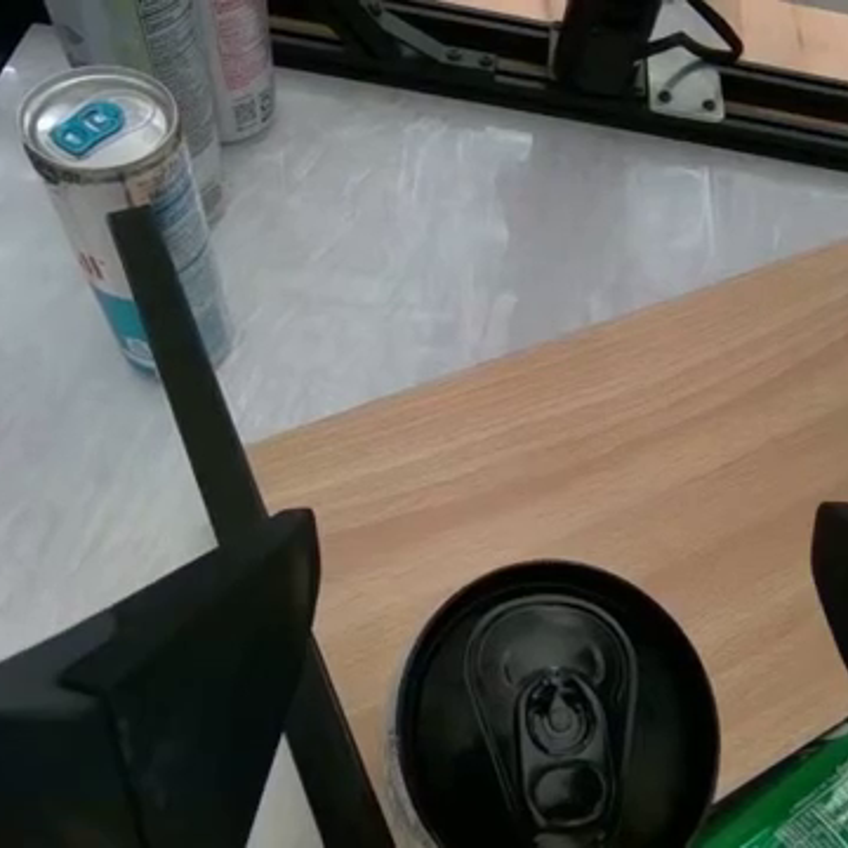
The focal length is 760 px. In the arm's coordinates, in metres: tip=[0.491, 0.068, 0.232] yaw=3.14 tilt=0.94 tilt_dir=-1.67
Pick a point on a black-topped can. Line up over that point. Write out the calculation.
Black-topped can: pixel (552, 693)
Where the gripper would land: (530, 620)
Error right in the image ~ 0.003 m
Error up in the image ~ -0.012 m
Image right, in the arm's axes = (cos(yaw), sin(yaw)) = (cos(3.14), sin(3.14)) = (-1.000, 0.002)
Image up, in the arm's axes = (-sin(yaw), cos(yaw)) = (-0.002, -1.000)
Move = error right * image right + error up * image up = 0.003 * (-1.000, 0.002) + (-0.012) * (-0.002, -1.000) = (-0.003, 0.012) m
New position = tip + move = (0.491, 0.068) + (-0.003, 0.012) = (0.488, 0.080) m
Distance to move = sqrt((-0.003)**2 + 0.012**2) = 0.012 m
Lined up already (within 0.02 m)? 0.012 < 0.02, so yes
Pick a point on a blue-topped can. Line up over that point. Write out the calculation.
Blue-topped can: pixel (100, 170)
Where the gripper would land: (530, 620)
Error right in the image ~ -0.132 m
Error up in the image ~ 0.164 m
Image right, in the arm's axes = (cos(yaw), sin(yaw)) = (cos(3.14), sin(3.14)) = (-1.000, 0.002)
Image up, in the arm's axes = (-sin(yaw), cos(yaw)) = (-0.002, -1.000)
Move = error right * image right + error up * image up = -0.132 * (-1.000, 0.002) + 0.164 * (-0.002, -1.000) = (0.132, -0.164) m
New position = tip + move = (0.491, 0.068) + (0.132, -0.164) = (0.623, -0.096) m
Distance to move = sqrt(0.132**2 + (-0.164)**2) = 0.211 m
Lined up already (within 0.02 m)? 0.211 >= 0.02, so no
